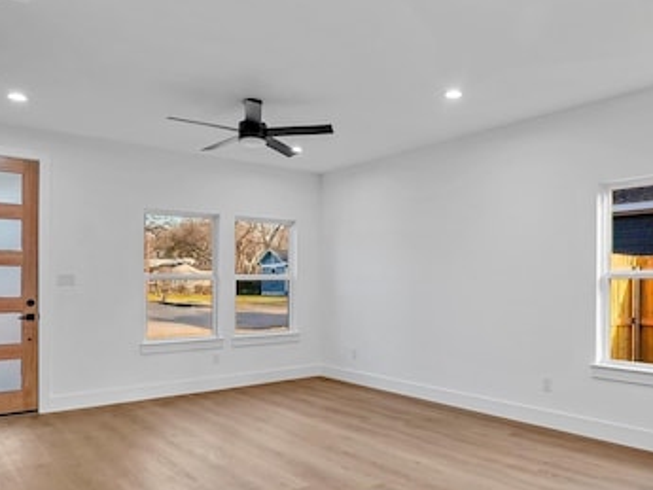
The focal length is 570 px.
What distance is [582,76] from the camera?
158 inches

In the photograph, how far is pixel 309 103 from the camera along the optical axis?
4856 millimetres

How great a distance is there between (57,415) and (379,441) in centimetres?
325

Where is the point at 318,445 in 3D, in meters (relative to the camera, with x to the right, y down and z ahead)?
(-0.04, 1.60, 4.45)

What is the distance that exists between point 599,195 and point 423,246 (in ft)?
6.94

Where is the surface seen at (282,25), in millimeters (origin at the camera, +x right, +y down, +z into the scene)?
(-236, -1281, 3443)

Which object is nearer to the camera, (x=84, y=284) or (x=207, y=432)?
(x=207, y=432)

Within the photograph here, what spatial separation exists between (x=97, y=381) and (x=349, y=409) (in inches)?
104

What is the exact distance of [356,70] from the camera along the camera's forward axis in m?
4.12

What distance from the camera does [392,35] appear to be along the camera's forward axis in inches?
138

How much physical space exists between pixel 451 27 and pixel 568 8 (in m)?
0.66

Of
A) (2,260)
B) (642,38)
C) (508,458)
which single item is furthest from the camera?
(2,260)

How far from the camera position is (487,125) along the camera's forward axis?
17.8ft

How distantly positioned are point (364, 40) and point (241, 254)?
4179mm

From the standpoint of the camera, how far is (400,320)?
21.3 ft

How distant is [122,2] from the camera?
327 cm

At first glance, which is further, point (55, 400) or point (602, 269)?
point (55, 400)

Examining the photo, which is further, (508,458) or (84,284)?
(84,284)

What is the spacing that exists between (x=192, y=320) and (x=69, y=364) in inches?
57.5

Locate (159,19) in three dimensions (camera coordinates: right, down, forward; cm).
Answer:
(-93, -129, 346)

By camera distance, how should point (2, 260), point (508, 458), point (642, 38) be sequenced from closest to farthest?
point (642, 38) → point (508, 458) → point (2, 260)

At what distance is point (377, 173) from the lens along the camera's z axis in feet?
22.7

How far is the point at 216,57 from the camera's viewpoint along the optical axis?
13.0 ft
